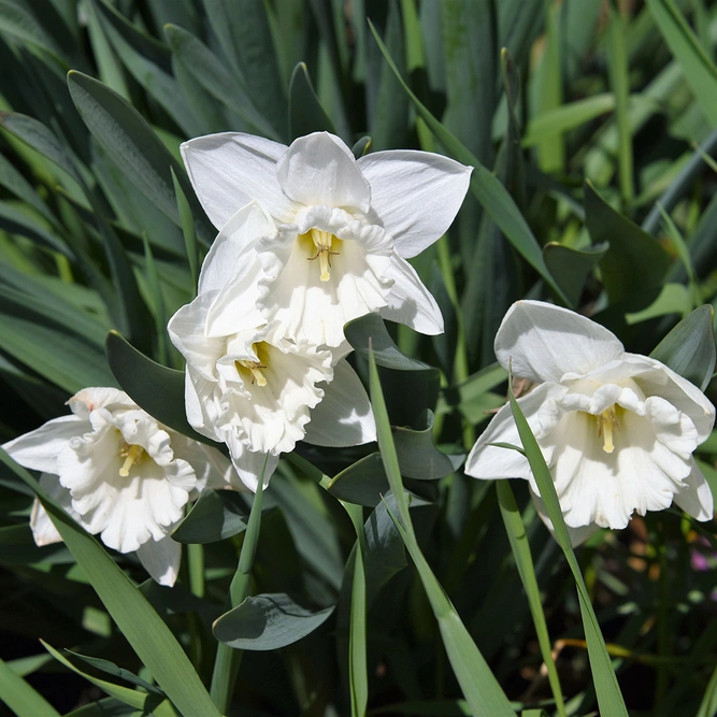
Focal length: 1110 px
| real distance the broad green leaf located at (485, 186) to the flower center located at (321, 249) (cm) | 7 |
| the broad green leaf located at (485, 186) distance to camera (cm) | 41 |
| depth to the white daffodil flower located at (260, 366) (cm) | 38 |
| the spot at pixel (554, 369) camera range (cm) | 39 |
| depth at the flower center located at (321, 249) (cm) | 39 |
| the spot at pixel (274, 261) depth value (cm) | 36 |
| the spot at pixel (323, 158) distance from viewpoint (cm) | 36 |
